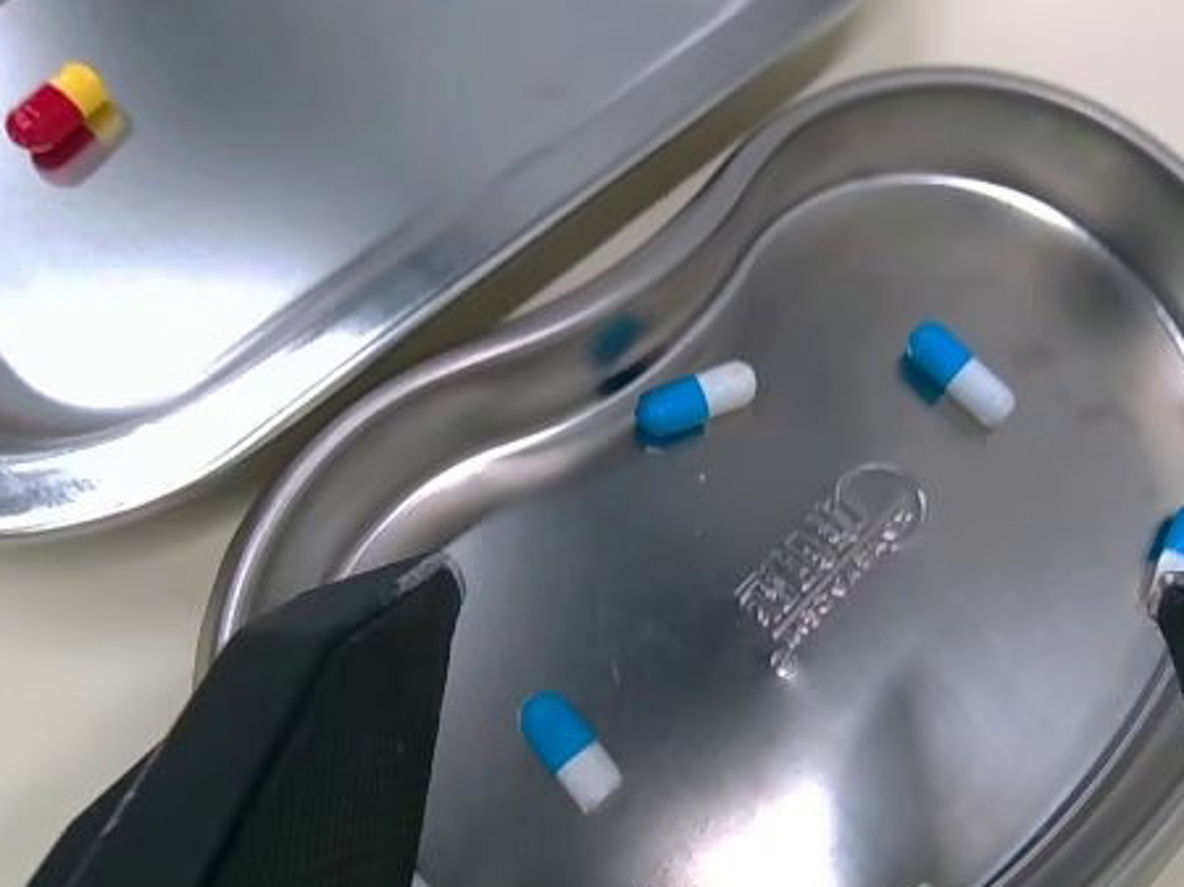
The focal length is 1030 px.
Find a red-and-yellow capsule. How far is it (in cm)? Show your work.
Location: (59, 111)
Edge pixels: (17, 143), (99, 77)
Span in the image = √((99 - 17)² + (143 - 77)²) = 105 px
Real span ≈ 1.7 cm
Depth = focal length · real span / span in the image = 1030 · 1.7 / 105 = 16.7 cm
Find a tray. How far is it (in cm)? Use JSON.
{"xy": [964, 725], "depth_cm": 15.9}
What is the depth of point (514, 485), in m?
0.159
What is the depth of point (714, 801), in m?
0.149
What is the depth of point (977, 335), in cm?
18.2
